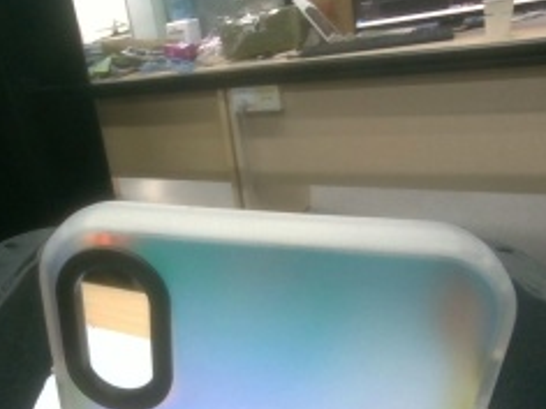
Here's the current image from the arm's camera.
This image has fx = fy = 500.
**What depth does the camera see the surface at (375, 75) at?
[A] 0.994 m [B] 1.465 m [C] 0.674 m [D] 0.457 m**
B

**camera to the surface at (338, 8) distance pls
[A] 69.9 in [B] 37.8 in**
A

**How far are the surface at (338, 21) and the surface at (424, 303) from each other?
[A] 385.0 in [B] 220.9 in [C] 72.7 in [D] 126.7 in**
C

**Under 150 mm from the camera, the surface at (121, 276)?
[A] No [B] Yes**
B

